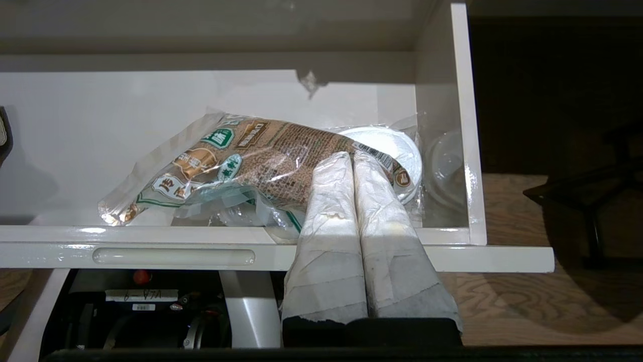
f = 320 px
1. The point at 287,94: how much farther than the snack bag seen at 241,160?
Roughly 13.6 centimetres.
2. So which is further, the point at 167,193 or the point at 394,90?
The point at 394,90, by depth.
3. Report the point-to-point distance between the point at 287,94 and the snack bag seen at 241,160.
Around 17.6 centimetres, point to point.
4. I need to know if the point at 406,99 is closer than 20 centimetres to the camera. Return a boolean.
false
